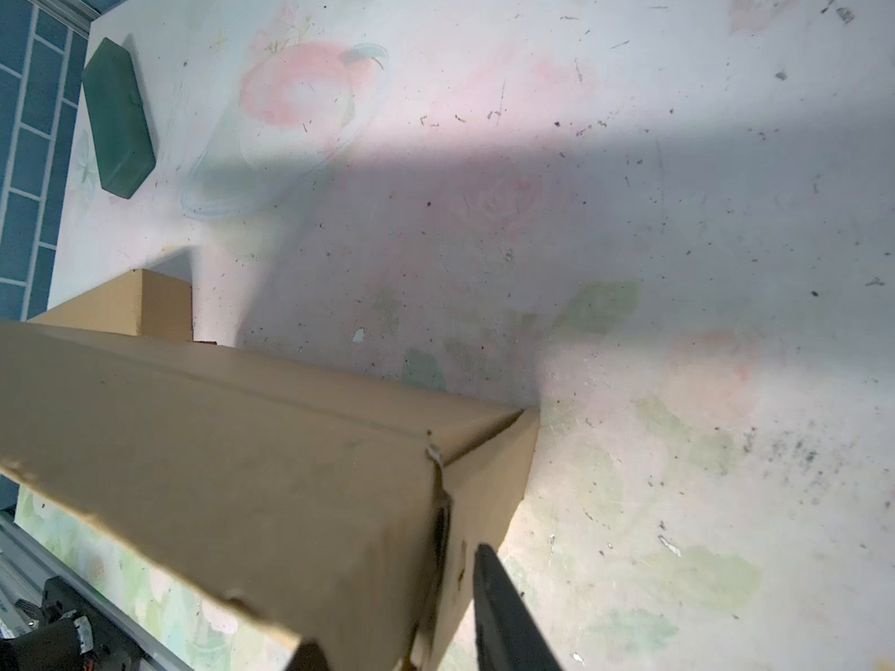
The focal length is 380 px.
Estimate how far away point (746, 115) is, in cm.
20.2
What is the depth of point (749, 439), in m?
0.19
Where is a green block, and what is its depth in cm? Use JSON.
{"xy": [125, 159], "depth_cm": 44.3}
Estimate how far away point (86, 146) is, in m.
0.55
